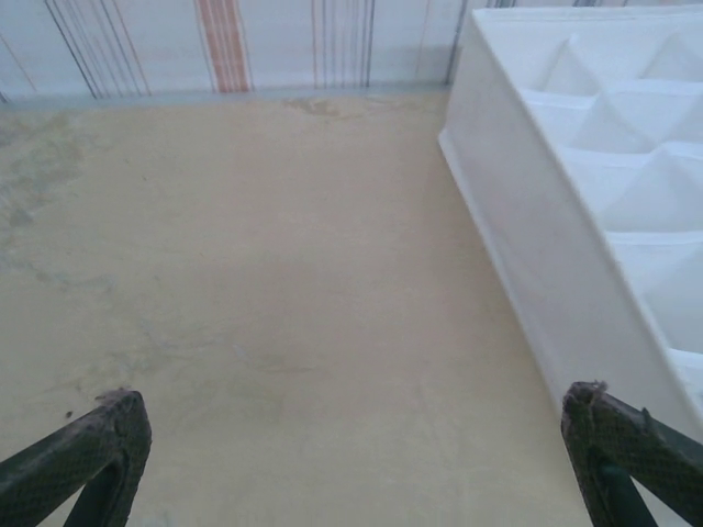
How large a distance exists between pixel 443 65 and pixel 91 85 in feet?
1.124

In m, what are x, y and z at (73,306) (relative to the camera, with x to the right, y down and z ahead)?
(-0.181, 0.031, 0.281)

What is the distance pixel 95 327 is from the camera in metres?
0.273

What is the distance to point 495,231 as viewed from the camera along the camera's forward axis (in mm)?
298

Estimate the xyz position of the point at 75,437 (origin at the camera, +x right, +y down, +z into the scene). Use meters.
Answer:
(-0.045, 0.029, 0.070)

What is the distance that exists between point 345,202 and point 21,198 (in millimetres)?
254

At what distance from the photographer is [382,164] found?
1.197ft

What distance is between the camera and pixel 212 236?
0.316m

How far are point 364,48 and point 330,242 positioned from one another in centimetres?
21.1

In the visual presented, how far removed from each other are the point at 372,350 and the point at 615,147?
0.206m

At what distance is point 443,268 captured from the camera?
307 mm

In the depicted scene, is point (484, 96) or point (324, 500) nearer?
point (324, 500)

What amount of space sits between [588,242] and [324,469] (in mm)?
179

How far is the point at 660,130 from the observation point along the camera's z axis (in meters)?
0.294

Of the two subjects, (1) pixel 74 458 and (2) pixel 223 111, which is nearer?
(1) pixel 74 458

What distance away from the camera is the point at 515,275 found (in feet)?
0.917

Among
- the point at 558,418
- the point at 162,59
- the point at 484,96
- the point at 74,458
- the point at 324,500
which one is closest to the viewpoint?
the point at 74,458

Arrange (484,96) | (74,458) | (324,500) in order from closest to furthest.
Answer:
(74,458), (324,500), (484,96)

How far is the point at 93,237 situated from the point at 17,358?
9.5 cm

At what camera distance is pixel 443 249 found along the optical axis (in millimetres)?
316

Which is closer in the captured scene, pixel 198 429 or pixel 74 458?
pixel 74 458

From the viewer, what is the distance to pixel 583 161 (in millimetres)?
252

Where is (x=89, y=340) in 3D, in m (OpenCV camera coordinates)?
(-0.163, 0.051, 0.268)
